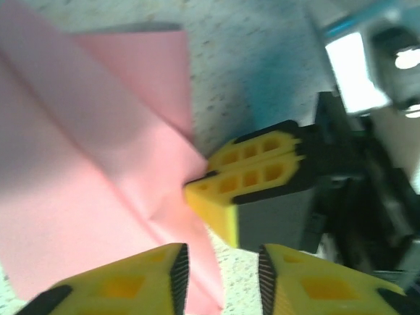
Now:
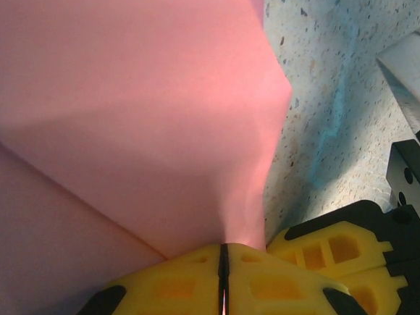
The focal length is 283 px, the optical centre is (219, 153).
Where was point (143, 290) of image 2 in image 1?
on the gripper
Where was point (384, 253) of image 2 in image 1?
moved
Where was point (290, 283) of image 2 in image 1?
on the gripper
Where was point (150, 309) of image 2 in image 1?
on the gripper
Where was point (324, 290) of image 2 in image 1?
on the gripper
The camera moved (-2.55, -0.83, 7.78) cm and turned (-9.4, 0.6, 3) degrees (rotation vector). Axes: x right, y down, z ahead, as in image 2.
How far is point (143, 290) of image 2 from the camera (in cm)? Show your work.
Match in image 1: it moves with the camera, so can't triangulate
Depth ≈ 6.1 cm
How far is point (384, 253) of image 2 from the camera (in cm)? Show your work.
Match in image 1: it moved, so can't triangulate
Depth ≈ 9.2 cm
